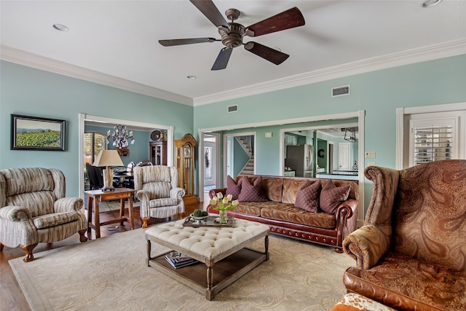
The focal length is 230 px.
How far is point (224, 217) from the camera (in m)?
2.73
